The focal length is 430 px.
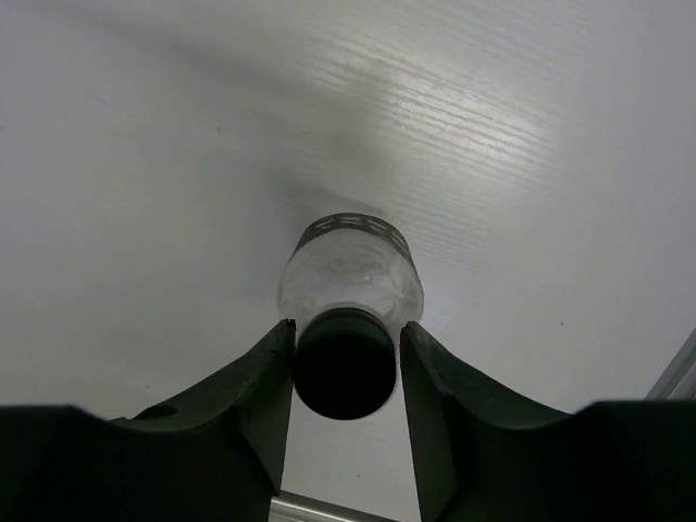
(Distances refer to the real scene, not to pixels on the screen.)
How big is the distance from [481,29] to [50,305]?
11.64 inches

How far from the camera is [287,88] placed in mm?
223

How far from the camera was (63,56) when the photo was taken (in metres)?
0.220

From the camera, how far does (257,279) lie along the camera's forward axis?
0.260 m

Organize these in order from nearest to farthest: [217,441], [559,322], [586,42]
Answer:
[217,441], [586,42], [559,322]

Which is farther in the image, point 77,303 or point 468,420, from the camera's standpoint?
point 77,303

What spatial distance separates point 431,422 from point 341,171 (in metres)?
0.173

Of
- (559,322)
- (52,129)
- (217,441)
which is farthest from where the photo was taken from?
(559,322)

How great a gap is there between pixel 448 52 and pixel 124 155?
18.0 cm

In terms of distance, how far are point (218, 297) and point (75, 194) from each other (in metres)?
0.099

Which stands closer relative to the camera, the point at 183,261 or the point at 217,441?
the point at 217,441

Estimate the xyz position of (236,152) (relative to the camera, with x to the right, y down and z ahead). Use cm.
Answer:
(-6.0, -5.8, 23.5)

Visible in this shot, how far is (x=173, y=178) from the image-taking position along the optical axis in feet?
0.789

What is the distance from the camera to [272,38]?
21.5 centimetres

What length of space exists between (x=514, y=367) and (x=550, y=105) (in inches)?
6.30

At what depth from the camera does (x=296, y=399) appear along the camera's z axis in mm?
290

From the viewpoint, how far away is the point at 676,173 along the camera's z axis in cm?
23.2

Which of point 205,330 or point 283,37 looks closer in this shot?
point 283,37

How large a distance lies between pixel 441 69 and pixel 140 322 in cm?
23.1

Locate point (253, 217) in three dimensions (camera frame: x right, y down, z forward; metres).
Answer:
(-0.054, -0.025, 0.247)

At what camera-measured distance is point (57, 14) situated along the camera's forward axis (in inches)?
8.43

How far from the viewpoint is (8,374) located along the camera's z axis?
0.290m

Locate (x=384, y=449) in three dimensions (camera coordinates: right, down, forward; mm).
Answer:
(26, 134, 303)
